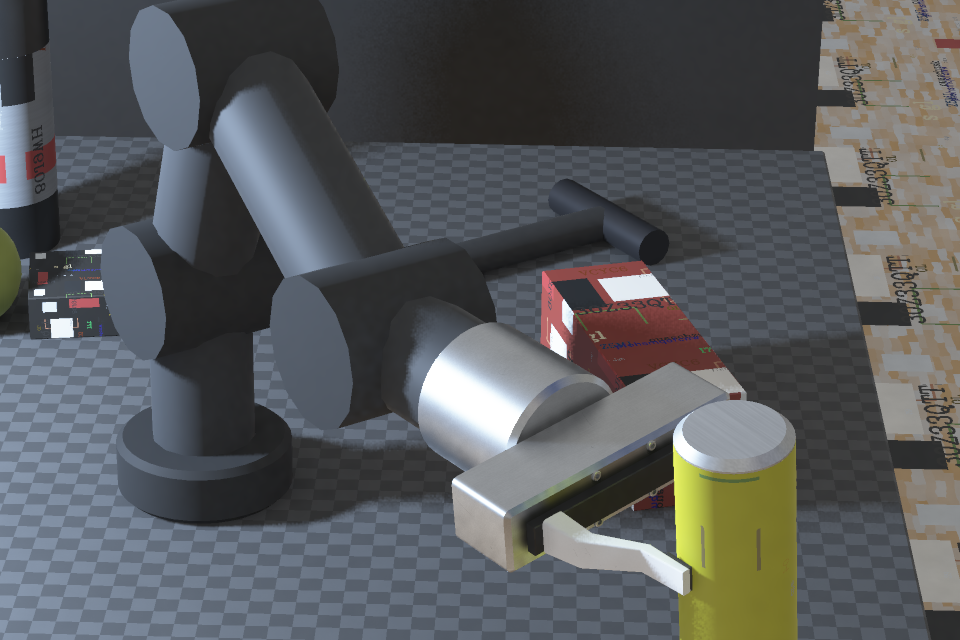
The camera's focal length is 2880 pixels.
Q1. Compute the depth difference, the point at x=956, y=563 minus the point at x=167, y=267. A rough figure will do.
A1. Around 5 ft deeper.

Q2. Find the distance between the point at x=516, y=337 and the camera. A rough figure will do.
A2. It's 5 ft away.

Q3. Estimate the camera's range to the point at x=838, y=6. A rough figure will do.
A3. The camera is 16 ft from the point at x=838, y=6.

